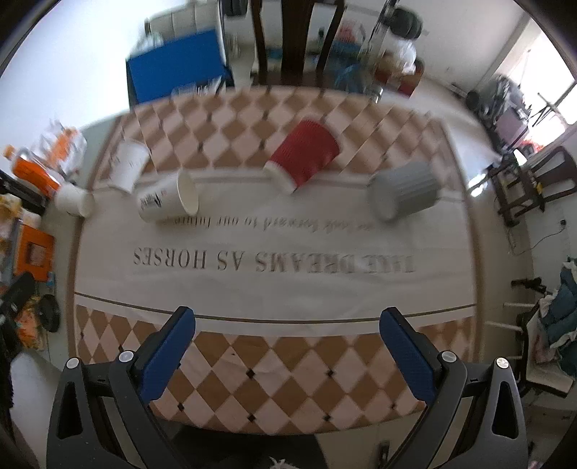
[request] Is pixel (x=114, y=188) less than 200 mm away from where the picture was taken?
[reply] no
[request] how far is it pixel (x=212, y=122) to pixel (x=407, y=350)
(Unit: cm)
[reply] Best guess: 47.3 cm.
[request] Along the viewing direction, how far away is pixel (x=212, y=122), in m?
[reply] It's 0.385 m away.
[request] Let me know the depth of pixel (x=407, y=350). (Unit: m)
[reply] 0.082 m or so.
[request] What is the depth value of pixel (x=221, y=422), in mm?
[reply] That's 263 mm.
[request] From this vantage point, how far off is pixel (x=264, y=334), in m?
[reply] Close to 0.304 m.
